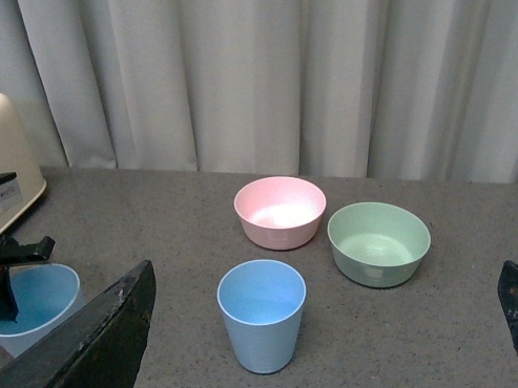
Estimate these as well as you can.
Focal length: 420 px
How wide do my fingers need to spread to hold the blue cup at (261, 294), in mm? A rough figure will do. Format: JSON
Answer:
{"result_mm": 65}
